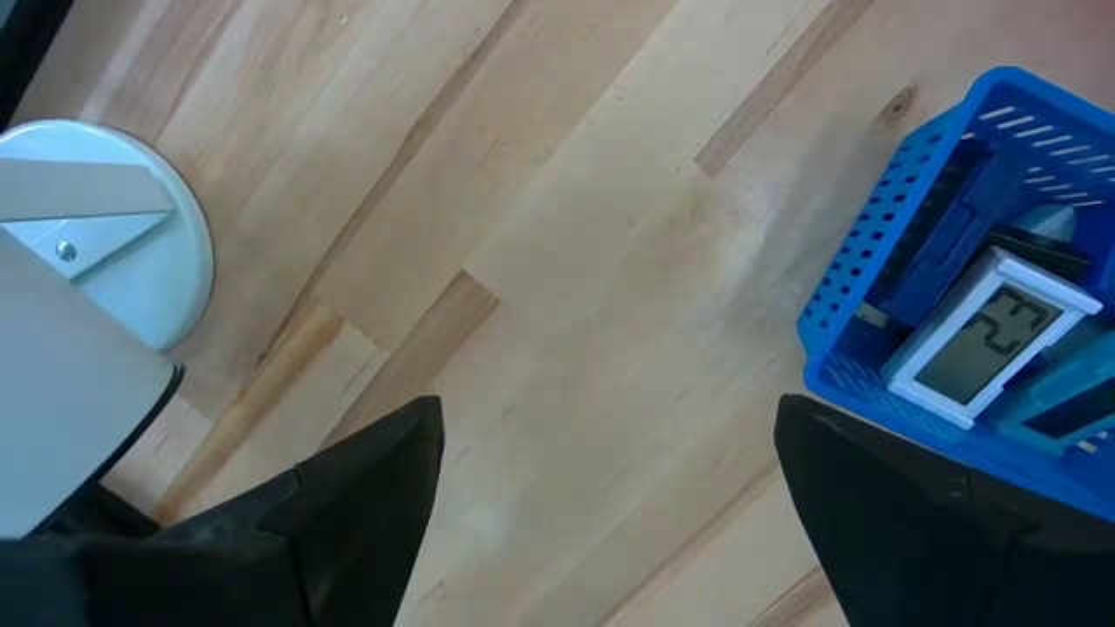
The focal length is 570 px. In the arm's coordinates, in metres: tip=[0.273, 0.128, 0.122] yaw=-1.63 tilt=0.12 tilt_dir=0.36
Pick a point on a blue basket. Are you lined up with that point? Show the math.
Blue basket: at (1016, 112)
Where the gripper would land: (603, 288)
Gap right in the image ≈ 0.129 m
Gap up in the image ≈ 0.067 m
Image right, in the arm's axes = (cos(yaw), sin(yaw)) = (cos(-1.63), sin(-1.63)) = (-0.059, -0.998)
Image up, in the arm's axes = (-sin(yaw), cos(yaw)) = (0.998, -0.059)
Move = gap right * image right + gap up * image up = 0.129 * (-0.059, -0.998) + 0.067 * (0.998, -0.059) = (0.059, -0.133) m
New position = tip + move = (0.273, 0.128) + (0.059, -0.133) = (0.332, -0.005) m
Length of the move = sqrt(0.059^2 + (-0.133)^2) = 0.145 m
Lined up (within 0.02 m)? 0.145 >= 0.02, so no
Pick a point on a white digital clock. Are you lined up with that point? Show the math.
White digital clock: at (1007, 310)
Where the gripper would land: (603, 288)
Gap right in the image ≈ 0.142 m
Gap up in the image ≈ 0.000 m
Image right, in the arm's axes = (cos(yaw), sin(yaw)) = (cos(-1.63), sin(-1.63)) = (-0.059, -0.998)
Image up, in the arm's axes = (-sin(yaw), cos(yaw)) = (0.998, -0.059)
Move = gap right * image right + gap up * image up = 0.142 * (-0.059, -0.998) + 0.000 * (0.998, -0.059) = (-0.008, -0.142) m
New position = tip + move = (0.273, 0.128) + (-0.008, -0.142) = (0.265, -0.014) m
Length of the move = sqrt((-0.008)^2 + (-0.142)^2) = 0.142 m
Lined up (within 0.02 m)? 0.142 >= 0.02, so no
